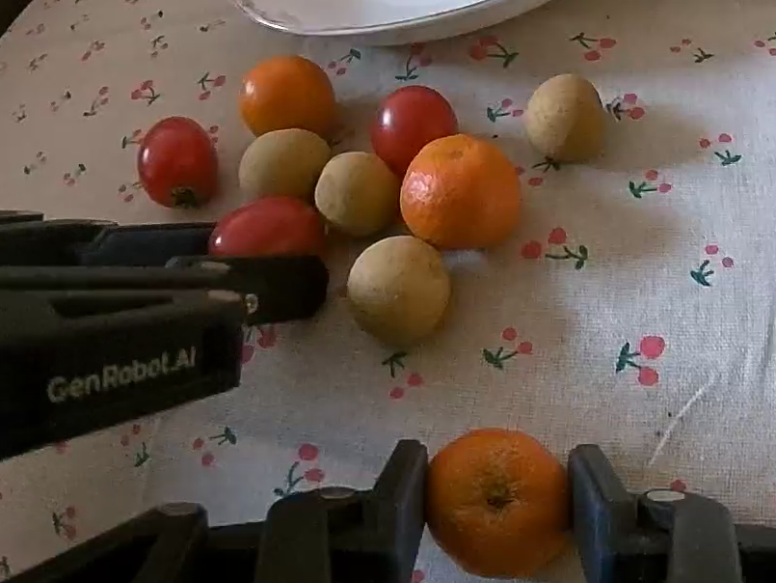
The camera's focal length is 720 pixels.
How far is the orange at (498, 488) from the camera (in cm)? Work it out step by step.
True size ≈ 2.9 cm
Endpoints: (498, 429), (498, 577)
Size in the image = 577 − 429 = 148 px
Distance from the camera = focal length × true size ÷ size in the image = 720 × 2.9 ÷ 148 = 14.1 cm
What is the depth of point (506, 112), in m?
0.240
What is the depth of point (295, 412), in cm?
19.8
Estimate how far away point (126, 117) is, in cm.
28.7
